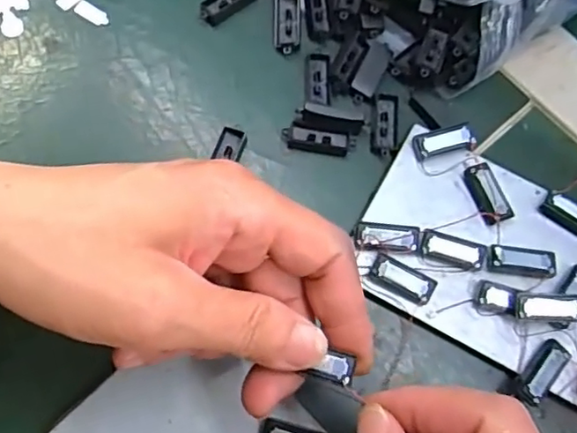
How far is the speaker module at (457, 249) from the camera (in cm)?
25.6
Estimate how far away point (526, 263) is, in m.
0.253
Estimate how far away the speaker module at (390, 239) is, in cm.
25.8
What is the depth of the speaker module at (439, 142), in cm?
27.0
